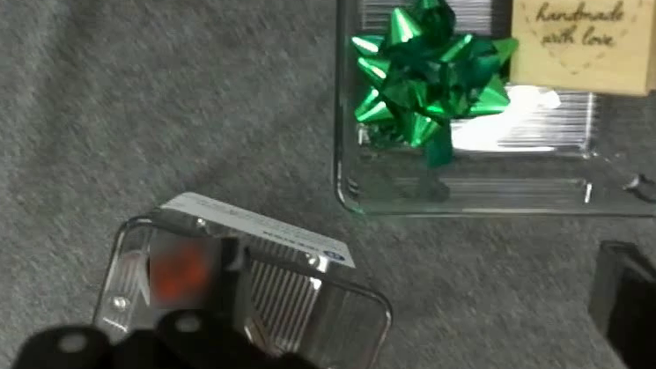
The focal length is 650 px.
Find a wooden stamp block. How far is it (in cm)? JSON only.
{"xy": [580, 19], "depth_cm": 24.2}
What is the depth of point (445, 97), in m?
0.26
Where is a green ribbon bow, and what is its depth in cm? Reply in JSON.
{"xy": [431, 72], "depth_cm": 26.0}
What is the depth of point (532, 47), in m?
0.26
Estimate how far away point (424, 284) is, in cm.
31.1
